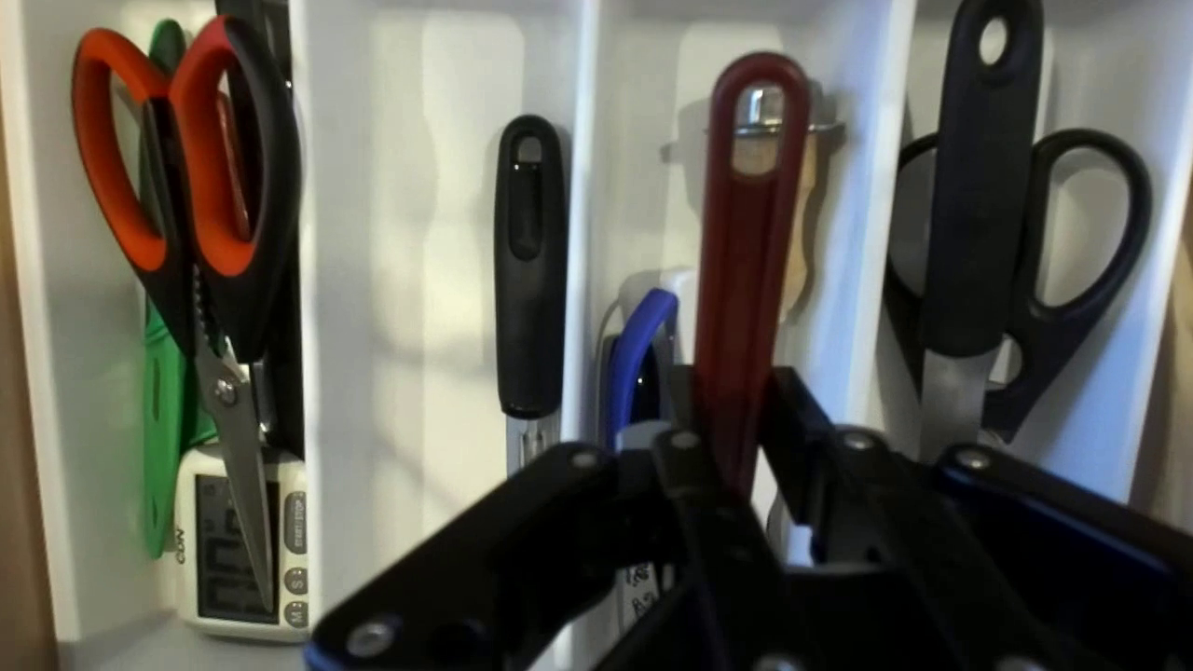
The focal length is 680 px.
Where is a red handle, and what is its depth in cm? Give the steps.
Pixel: (741, 298)
Edge pixels: (700, 268), (785, 274)
Size in pixels = sqrt((785 - 700)**2 + (274 - 268)**2) = 85 px
True size ~ 1.8 cm
Depth = focal length * true size / size in pixels = 680 * 1.8 / 85 = 14.4 cm
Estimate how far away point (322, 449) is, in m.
0.25
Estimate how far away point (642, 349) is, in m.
0.24
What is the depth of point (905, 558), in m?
0.09
